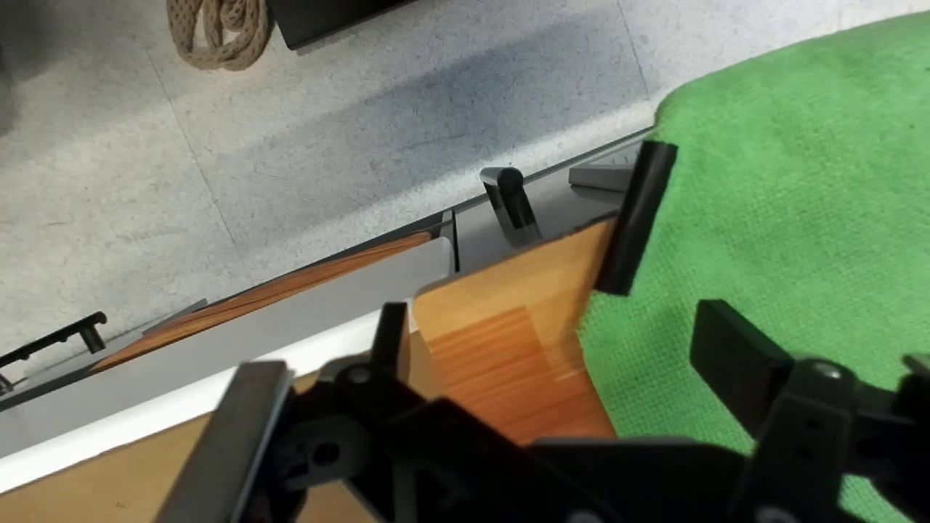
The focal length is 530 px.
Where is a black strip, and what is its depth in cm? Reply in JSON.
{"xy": [657, 153], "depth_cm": 15.6}
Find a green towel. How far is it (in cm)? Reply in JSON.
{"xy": [789, 237], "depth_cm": 16.4}
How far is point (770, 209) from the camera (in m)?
0.16
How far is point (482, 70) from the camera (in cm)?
71.5
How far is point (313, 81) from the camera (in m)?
0.73
